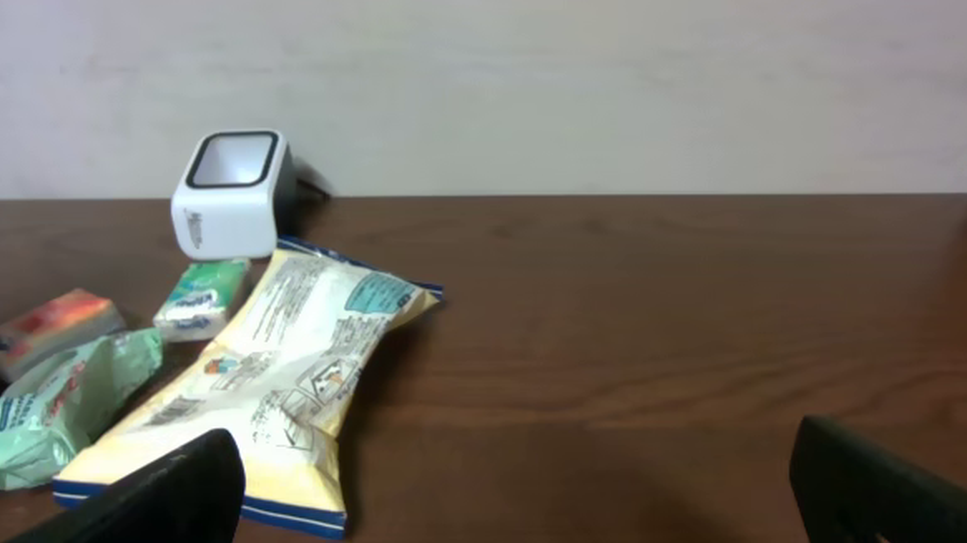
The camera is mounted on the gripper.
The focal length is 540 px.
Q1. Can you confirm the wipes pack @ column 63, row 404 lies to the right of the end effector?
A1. nope

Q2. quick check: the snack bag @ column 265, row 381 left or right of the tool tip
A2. left

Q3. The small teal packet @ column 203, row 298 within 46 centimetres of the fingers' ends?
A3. yep

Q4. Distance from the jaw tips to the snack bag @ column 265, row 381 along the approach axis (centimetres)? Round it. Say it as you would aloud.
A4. seventeen centimetres

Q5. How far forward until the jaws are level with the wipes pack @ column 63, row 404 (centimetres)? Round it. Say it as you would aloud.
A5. fifteen centimetres

